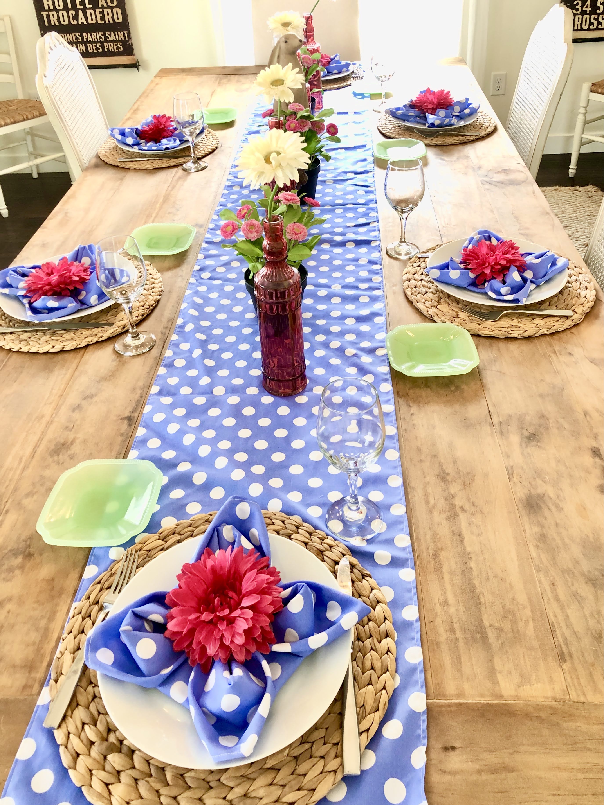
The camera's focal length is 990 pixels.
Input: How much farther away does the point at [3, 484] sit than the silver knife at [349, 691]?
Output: around 0.3 m
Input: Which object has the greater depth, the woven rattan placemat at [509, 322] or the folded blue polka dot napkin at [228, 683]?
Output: the woven rattan placemat
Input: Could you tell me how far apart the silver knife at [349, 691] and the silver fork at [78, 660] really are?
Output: around 0.3 m
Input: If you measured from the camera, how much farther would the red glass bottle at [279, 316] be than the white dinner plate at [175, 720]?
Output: around 0.4 m
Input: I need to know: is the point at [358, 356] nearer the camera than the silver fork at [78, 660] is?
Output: nope
